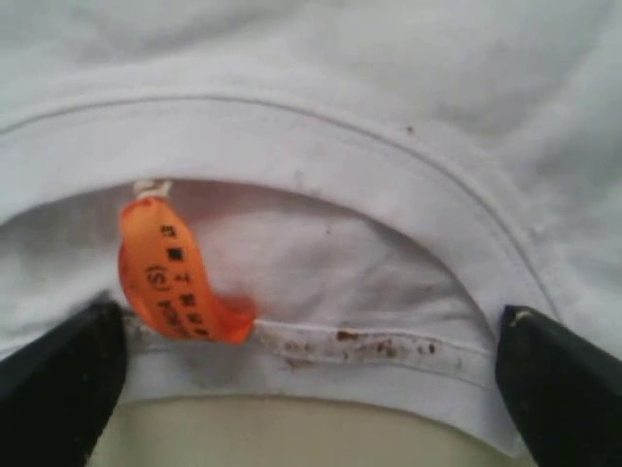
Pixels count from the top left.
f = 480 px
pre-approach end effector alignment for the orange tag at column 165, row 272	Left by 0.030 metres, up by 0.027 metres
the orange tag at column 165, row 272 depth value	0.094 metres
